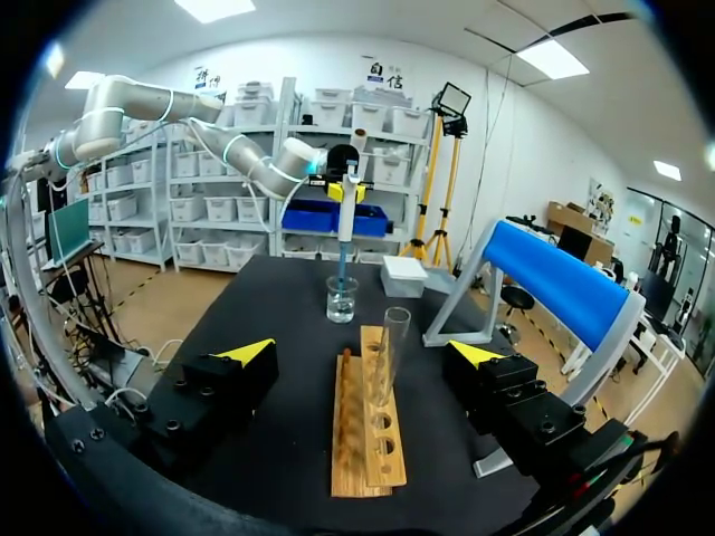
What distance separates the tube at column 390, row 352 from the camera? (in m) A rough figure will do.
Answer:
0.19 m.
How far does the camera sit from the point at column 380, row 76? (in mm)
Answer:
That's 1845 mm.
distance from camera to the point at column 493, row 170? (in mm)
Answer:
I'd say 2282 mm.
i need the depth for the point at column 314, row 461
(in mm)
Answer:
207 mm, roughly.
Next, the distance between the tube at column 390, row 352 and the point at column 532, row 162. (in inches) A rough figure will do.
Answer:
roughly 129 in
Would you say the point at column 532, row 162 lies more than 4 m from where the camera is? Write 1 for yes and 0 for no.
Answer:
0
